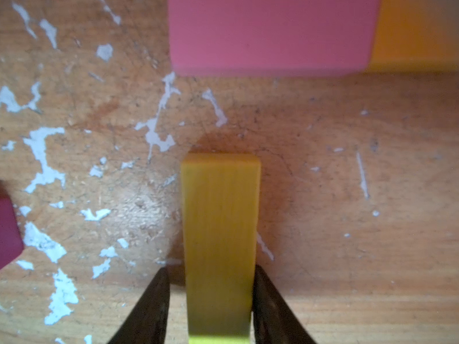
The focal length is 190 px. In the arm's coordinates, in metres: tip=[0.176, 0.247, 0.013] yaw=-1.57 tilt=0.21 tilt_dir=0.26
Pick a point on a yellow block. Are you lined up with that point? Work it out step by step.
Yellow block: at (229, 283)
Spot straight below the gripper: (211, 278)
Offset right in the image ≈ 0.008 m
Offset up in the image ≈ 0.010 m (as if seen from straight overhead; perspective puts the point's pixel below the landing spot)
Image right, in the arm's axes = (cos(yaw), sin(yaw)) = (cos(-1.57), sin(-1.57)) = (0.001, -1.000)
Image up, in the arm's axes = (-sin(yaw), cos(yaw)) = (1.000, 0.001)
Move = offset right × image right + offset up × image up = 0.008 × (0.001, -1.000) + 0.010 × (1.000, 0.001) = (0.010, -0.008) m
New position = tip + move = (0.176, 0.247) + (0.010, -0.008) = (0.186, 0.239) m
Length of the move = √(0.010² + (-0.008)²) = 0.013 m
Lined up (within 0.02 m)? 0.013 < 0.02, so yes
